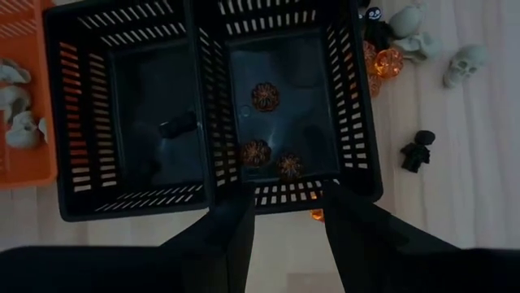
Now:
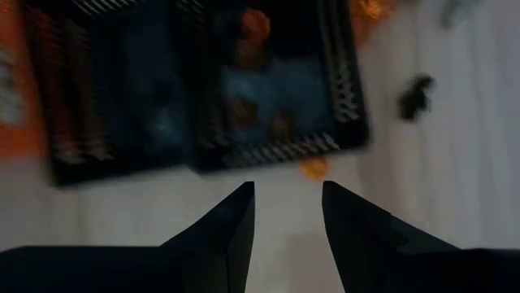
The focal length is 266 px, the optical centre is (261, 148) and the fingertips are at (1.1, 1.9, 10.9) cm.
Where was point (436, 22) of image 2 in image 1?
[437, 83]
